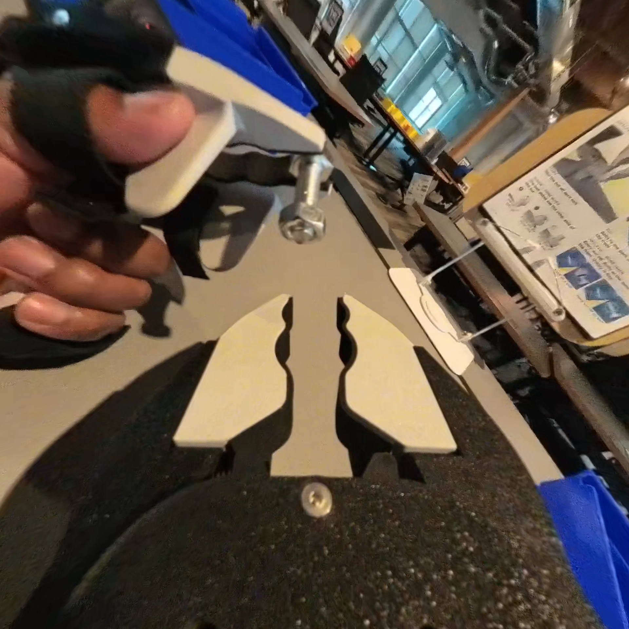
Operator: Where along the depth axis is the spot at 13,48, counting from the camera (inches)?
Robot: 3.7in
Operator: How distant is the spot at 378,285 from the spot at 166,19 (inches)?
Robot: 14.7in
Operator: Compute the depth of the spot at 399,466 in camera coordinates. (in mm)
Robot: 64mm
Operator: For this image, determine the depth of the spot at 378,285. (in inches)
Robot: 17.6in
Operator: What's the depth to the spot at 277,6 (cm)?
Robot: 271.7cm
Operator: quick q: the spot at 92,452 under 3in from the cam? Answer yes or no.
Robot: no
